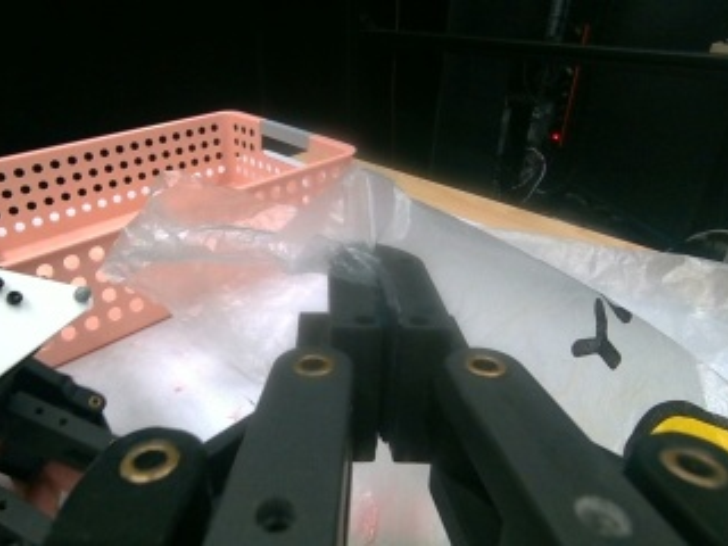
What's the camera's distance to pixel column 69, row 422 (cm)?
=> Somewhere near 19.7 centimeters.
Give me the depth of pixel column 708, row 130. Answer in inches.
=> I'd say 58.0 inches.
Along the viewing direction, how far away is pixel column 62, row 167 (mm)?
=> 430 millimeters, roughly.
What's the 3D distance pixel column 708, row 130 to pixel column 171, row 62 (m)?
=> Looks like 1.480 meters.
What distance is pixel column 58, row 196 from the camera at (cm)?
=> Roughly 44.0 centimeters from the viewpoint.
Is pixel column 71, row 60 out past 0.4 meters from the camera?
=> Yes
